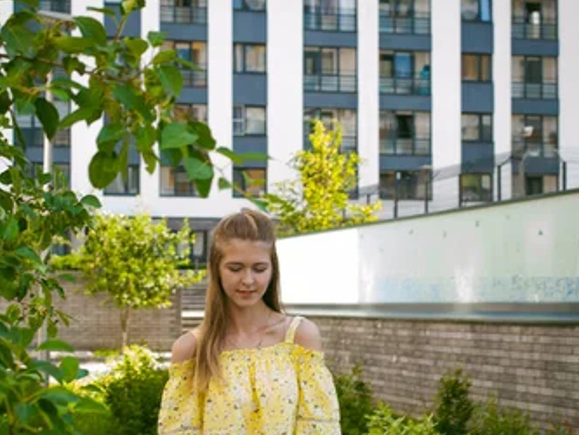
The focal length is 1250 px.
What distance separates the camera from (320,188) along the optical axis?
39930mm

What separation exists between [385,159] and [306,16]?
24.3 ft

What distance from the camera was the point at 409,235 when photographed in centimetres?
1748

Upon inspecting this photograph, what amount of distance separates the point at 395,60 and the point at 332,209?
2057cm

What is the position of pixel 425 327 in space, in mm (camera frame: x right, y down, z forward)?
(1787, 1456, 16548)

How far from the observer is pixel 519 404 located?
13752 millimetres

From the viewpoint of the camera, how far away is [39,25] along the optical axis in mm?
2669

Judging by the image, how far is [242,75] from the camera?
5660 cm

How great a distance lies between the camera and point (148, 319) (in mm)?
46271

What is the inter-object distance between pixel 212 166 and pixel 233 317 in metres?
1.81

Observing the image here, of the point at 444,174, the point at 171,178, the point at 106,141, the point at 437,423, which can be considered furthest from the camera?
the point at 171,178

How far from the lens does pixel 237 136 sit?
5627 cm

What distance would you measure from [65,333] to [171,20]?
17966 mm

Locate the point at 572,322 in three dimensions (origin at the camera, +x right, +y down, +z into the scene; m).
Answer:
(2.90, 1.08, 12.92)

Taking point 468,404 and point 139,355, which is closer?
point 468,404

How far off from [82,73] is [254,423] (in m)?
1.64

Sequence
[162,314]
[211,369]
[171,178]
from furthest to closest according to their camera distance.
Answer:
[171,178] > [162,314] > [211,369]

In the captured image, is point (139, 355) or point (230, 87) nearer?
point (139, 355)

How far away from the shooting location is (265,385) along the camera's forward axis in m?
3.83

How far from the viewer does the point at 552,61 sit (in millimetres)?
60056

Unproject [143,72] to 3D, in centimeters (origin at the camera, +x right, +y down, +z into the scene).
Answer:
(-28, -28, 239)

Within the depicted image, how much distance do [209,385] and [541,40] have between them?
57.8 metres
